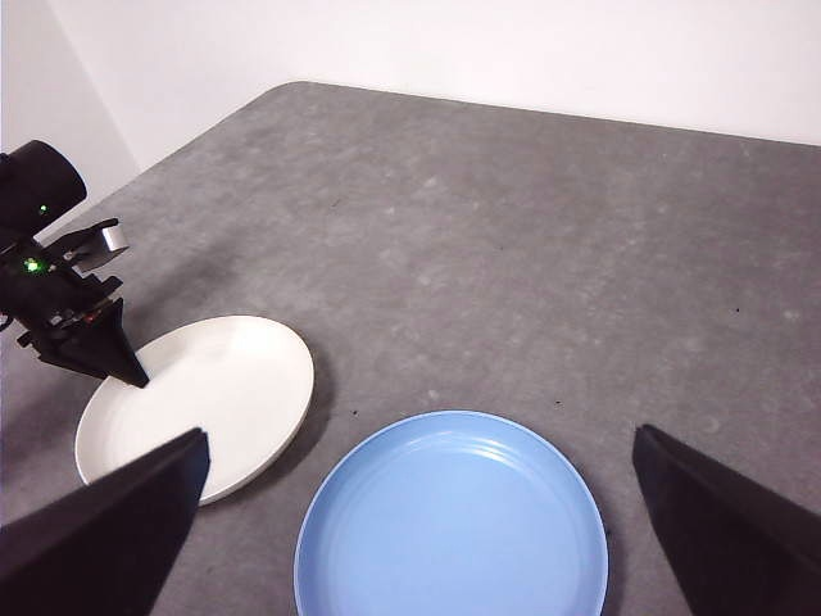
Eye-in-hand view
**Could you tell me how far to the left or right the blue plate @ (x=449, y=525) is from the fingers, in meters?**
Right by 0.019 m

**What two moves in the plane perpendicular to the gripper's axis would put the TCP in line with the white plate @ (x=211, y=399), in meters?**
Left by 0.183 m / down by 0.186 m

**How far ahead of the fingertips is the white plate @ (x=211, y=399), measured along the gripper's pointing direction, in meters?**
0.337 m

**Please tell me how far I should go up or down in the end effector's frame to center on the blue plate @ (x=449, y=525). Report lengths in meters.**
Down by 0.212 m

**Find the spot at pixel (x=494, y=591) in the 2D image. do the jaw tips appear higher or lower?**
Higher

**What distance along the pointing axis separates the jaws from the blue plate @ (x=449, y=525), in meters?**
0.212 m

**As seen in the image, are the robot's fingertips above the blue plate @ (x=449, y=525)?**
Yes

